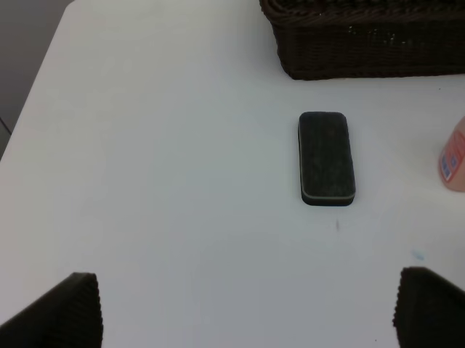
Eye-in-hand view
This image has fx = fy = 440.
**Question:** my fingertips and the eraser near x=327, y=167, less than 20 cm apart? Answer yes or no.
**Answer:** no

